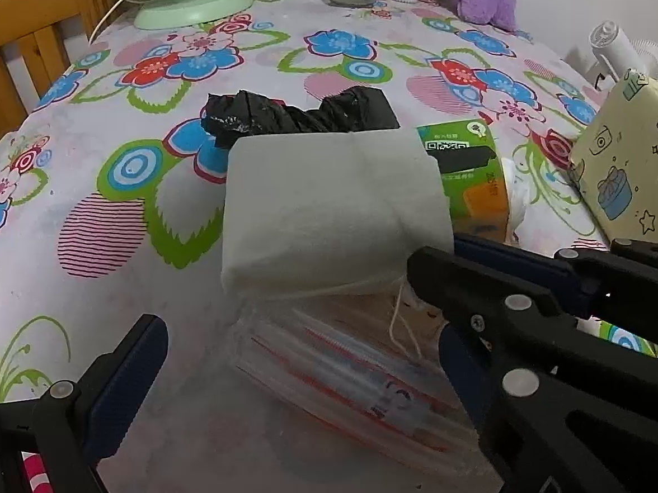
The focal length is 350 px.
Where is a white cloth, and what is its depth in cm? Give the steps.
Pixel: (324, 213)
Edge pixels: (224, 219), (448, 208)
Apparent size = sqrt((448 - 224)^2 + (219 - 208)^2) = 224 px
True size ≈ 8.1 cm
Depth = focal length * true size / apparent size = 350 * 8.1 / 224 = 12.7 cm
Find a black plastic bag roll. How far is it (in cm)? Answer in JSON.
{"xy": [361, 107], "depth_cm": 17.4}
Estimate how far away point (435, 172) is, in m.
0.124
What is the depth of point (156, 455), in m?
0.100
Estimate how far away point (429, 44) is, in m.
0.337
